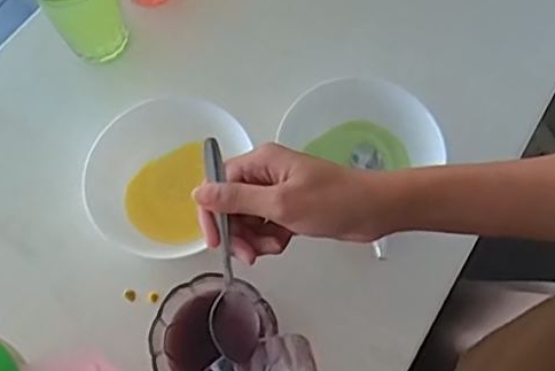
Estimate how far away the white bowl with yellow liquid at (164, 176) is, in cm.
58.1
